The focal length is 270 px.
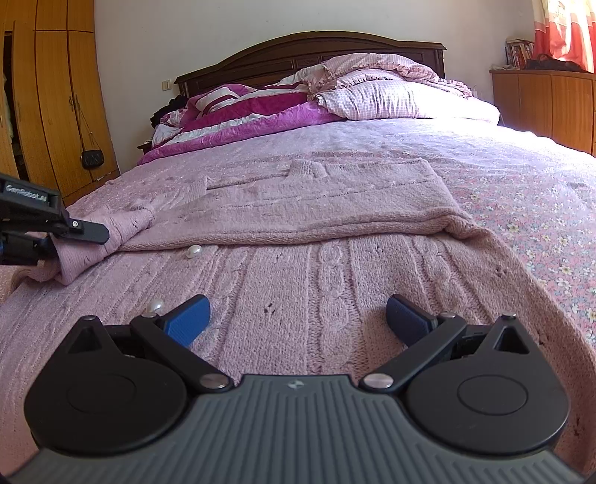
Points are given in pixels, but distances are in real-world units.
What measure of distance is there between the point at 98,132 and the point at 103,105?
0.321 metres

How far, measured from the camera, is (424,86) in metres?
1.105

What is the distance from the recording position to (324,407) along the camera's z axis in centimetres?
4.9

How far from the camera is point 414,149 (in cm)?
48.7

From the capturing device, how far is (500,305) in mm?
117

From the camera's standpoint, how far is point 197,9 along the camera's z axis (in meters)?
1.635

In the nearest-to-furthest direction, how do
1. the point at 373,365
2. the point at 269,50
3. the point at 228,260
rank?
the point at 373,365
the point at 228,260
the point at 269,50

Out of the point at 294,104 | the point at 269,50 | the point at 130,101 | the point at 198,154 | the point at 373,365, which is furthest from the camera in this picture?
the point at 130,101

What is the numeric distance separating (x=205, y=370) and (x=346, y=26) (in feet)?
7.532

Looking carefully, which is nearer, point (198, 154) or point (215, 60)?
point (198, 154)

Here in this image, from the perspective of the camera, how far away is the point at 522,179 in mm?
286

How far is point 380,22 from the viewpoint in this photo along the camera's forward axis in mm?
1606

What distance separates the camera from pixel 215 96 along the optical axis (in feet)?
5.420

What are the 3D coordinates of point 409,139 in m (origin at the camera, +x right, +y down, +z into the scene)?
(0.284, -0.240, 0.641)

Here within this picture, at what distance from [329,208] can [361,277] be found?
0.084m

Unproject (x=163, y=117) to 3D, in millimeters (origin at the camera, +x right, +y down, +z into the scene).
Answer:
(-1032, -890, 1834)

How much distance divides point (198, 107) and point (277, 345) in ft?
6.476

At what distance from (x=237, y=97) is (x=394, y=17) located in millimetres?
1375

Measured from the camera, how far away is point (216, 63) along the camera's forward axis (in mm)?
1871

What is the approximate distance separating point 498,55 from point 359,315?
268.8 cm

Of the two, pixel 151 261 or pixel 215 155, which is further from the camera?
pixel 215 155

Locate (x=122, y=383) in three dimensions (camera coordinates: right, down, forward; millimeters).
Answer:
(-40, 35, 48)

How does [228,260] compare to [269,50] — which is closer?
[228,260]
